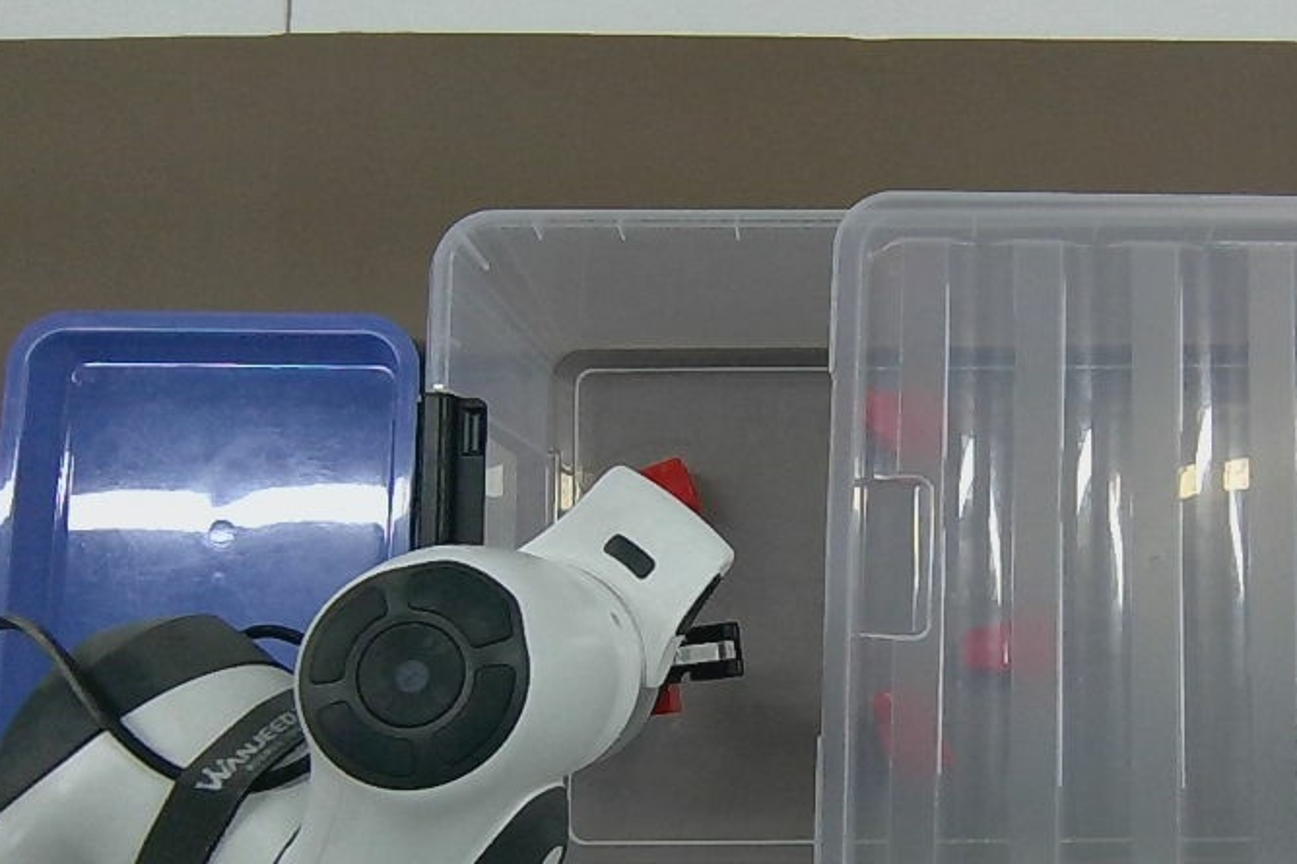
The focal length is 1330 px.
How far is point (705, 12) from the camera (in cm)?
90.3
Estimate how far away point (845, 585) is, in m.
0.666
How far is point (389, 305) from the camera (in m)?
0.881
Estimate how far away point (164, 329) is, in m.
0.850
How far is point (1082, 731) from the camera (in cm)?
66.9
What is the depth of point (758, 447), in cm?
87.0
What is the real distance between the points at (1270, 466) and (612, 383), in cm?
42.5
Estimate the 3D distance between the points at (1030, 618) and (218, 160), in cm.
63.1
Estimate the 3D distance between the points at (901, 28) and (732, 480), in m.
0.331
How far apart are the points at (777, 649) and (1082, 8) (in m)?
0.482
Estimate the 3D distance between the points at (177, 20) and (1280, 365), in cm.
76.5
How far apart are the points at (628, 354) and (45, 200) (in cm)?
40.4
